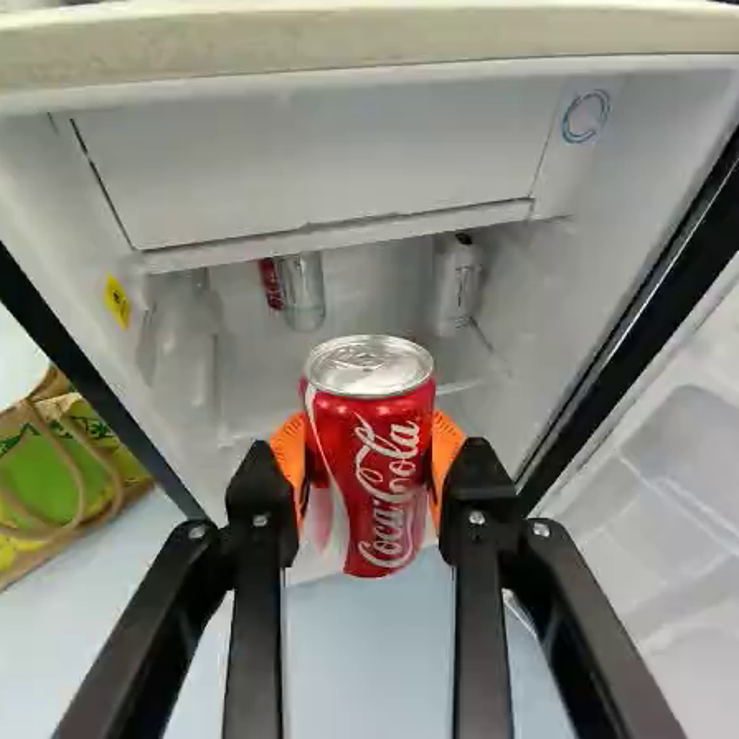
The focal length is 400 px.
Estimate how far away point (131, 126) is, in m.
0.218
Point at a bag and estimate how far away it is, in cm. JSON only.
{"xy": [4, 500], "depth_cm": 68.3}
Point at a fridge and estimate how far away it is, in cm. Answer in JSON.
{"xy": [317, 33], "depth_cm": 16.3}
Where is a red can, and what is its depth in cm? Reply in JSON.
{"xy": [388, 485], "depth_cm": 16.4}
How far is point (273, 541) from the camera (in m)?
0.121
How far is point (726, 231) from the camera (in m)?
0.262
